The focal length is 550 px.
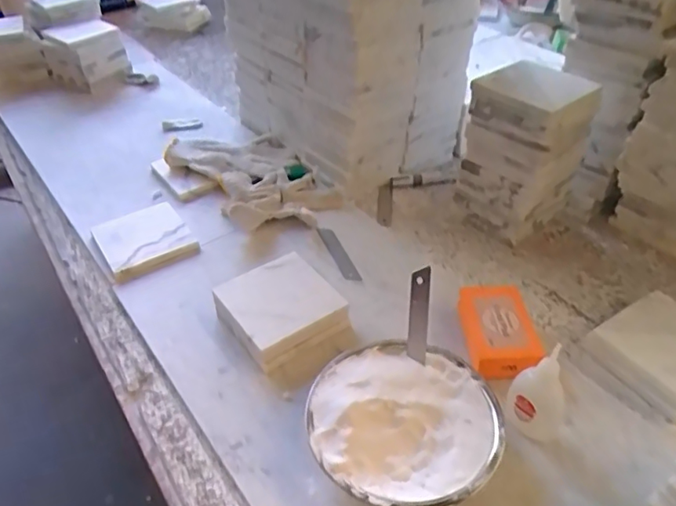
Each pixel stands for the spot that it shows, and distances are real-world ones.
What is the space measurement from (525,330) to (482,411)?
3.96 inches

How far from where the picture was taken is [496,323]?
1.721 ft

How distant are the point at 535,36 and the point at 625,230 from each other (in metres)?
0.602

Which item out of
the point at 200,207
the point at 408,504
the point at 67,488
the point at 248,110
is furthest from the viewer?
the point at 67,488

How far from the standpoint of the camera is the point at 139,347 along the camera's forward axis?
556 mm

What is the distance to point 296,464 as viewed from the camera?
450 mm

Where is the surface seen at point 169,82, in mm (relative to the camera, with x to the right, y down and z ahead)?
(-325, -330, 1071)

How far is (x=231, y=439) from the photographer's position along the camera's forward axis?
0.469 metres

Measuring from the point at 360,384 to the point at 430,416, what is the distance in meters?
0.062

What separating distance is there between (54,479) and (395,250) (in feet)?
3.855

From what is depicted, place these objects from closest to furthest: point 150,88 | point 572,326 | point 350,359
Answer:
1. point 350,359
2. point 572,326
3. point 150,88

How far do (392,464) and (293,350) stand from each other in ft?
0.514

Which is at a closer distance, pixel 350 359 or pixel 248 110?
pixel 350 359

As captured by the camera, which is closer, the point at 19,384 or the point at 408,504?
the point at 408,504

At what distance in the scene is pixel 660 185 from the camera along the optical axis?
591 mm

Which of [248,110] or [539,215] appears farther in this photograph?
[248,110]

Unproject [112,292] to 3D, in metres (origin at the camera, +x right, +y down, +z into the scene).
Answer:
(-0.249, 0.044, 0.613)

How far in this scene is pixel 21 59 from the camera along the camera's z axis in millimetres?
1047

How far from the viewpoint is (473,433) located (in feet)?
1.421

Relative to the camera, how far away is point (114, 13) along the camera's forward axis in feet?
4.721

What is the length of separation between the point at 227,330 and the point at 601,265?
1.416 feet

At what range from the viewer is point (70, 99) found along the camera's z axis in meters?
1.061

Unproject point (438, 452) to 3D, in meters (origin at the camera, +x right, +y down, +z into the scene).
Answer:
(0.078, 0.155, 0.430)
